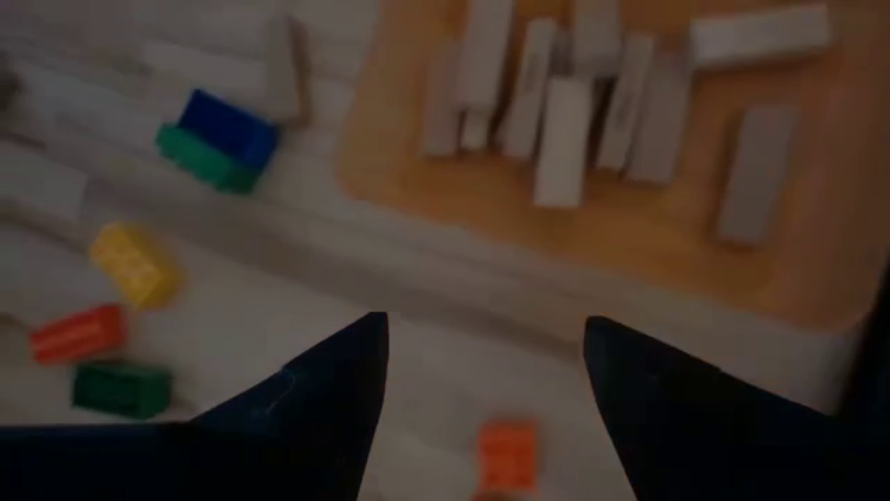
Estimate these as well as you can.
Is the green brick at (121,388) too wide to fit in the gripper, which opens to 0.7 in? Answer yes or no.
Yes.
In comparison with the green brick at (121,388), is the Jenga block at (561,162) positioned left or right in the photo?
right
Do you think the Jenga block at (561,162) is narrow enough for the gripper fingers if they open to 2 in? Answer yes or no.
Yes.
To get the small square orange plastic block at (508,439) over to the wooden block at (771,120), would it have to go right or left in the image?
right
